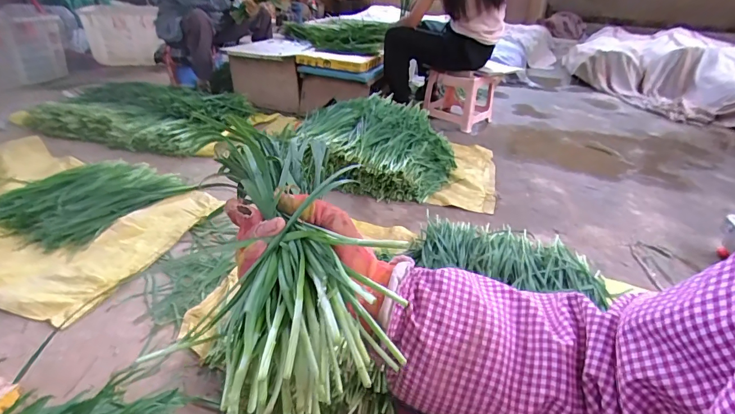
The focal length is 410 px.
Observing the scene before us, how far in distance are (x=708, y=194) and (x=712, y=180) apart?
161 mm

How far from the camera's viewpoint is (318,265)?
0.909ft

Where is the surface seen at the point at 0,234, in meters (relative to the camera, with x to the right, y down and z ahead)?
(-0.909, 0.067, 1.024)

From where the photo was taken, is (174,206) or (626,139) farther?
(626,139)

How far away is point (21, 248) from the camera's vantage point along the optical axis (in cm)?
99.1

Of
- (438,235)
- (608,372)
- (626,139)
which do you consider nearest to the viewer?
(608,372)

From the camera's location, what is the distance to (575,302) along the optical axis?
338mm

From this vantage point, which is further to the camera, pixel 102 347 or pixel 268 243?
pixel 102 347

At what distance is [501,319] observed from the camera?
1.047ft

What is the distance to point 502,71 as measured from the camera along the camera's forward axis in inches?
81.29

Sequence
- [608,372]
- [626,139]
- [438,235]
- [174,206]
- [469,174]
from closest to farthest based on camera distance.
[608,372] < [438,235] < [174,206] < [469,174] < [626,139]

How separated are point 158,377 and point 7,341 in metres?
0.31

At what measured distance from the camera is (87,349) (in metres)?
0.78

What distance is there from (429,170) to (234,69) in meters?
1.09

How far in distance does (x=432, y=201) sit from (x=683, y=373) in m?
1.12

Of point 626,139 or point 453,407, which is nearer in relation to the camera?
point 453,407

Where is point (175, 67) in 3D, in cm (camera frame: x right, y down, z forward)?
(-96.3, -69.9, 206.8)

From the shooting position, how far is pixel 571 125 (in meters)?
2.23

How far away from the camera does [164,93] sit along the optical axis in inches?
65.89

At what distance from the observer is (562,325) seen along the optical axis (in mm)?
322

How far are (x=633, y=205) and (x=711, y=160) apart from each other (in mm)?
771

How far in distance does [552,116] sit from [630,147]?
47.6 centimetres

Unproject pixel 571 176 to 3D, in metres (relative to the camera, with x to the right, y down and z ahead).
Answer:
(0.791, -0.119, 1.606)
